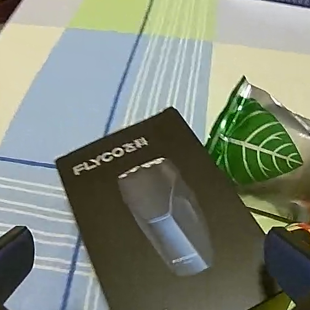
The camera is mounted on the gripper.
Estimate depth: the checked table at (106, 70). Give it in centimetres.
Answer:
Close to 34.7cm.
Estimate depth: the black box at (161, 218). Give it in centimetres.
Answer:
It's about 19.6cm away.
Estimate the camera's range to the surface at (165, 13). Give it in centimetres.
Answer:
41.6cm or so.
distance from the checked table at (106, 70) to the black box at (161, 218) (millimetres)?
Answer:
Just about 188mm.
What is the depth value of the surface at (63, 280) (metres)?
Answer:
The camera is 0.223m from the surface at (63, 280).
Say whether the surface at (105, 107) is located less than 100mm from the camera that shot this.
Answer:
no
